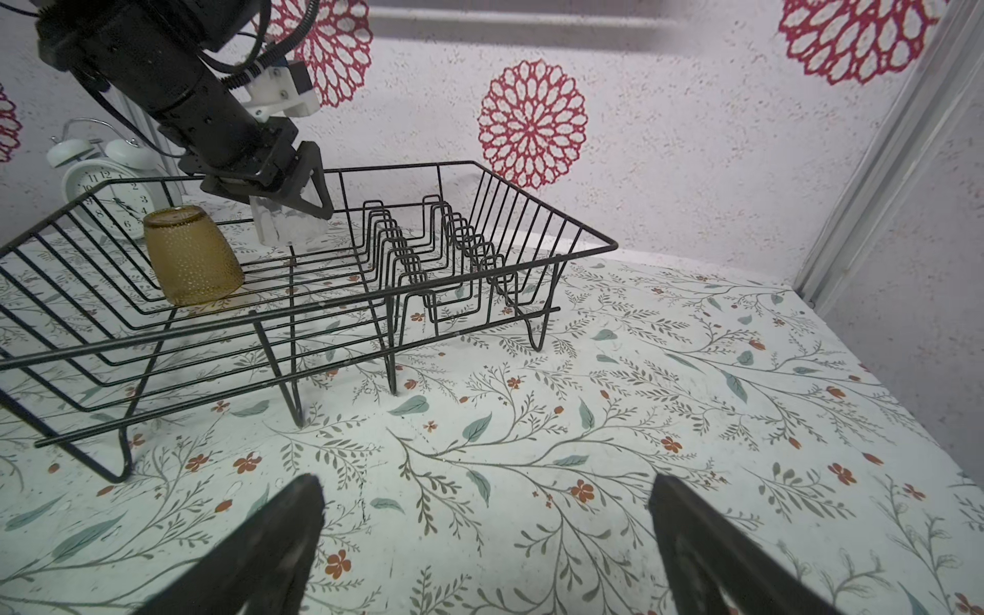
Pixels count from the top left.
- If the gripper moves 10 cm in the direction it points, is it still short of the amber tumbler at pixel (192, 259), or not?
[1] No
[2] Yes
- [2] Yes
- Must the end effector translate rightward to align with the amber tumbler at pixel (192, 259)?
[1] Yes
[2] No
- [2] No
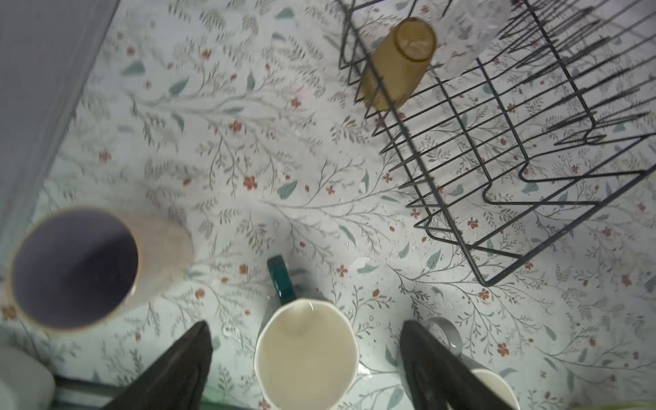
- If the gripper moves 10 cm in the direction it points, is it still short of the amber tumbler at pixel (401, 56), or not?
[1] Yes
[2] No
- [1] Yes
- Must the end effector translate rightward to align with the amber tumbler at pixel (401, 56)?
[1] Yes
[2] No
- [1] Yes
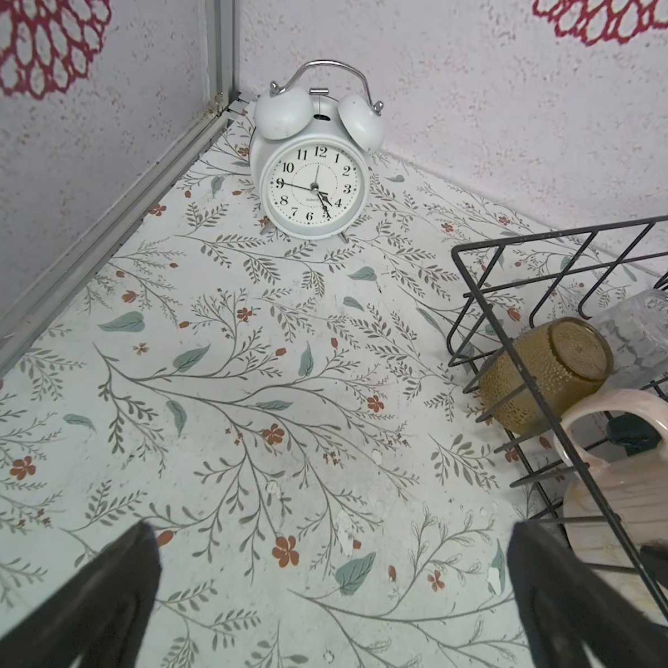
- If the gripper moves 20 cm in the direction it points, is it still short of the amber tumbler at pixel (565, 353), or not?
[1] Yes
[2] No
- [2] No
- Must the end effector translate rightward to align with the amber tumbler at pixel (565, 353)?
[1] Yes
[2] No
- [1] Yes
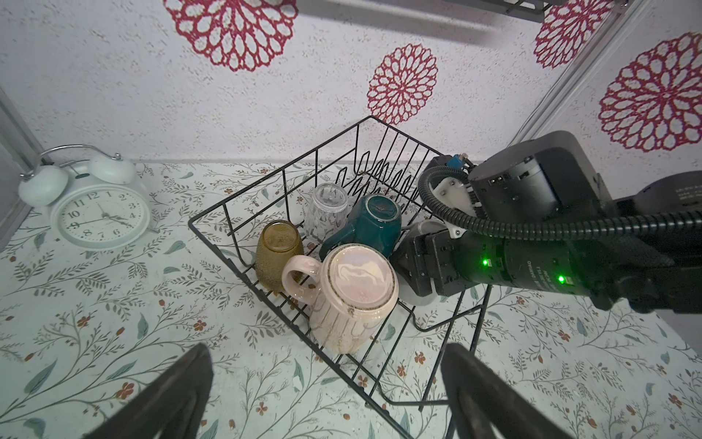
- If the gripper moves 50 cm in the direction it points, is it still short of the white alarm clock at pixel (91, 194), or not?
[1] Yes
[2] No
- [2] No
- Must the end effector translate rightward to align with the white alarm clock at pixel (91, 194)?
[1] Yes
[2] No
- [2] No
